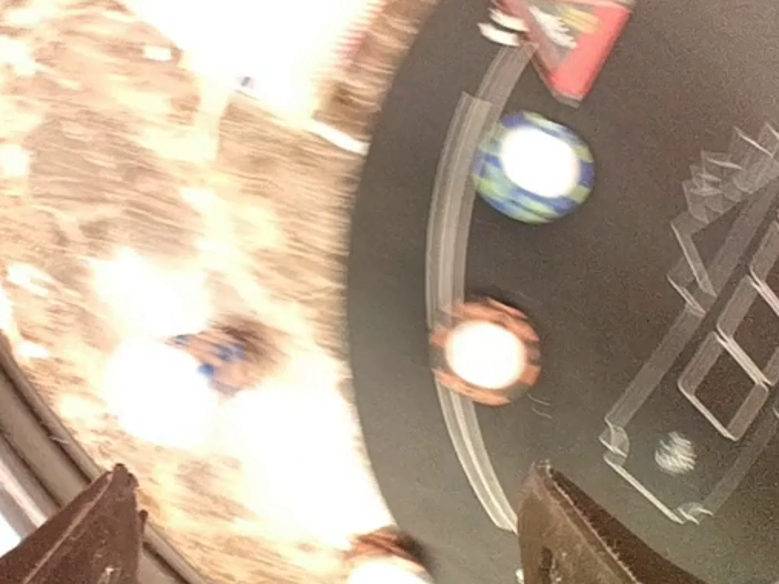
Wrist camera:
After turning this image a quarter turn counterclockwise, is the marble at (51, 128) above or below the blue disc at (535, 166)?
below
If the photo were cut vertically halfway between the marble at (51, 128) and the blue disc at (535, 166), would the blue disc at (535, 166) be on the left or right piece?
right
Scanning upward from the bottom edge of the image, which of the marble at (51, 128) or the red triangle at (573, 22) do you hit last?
the red triangle
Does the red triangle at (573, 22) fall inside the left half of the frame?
no
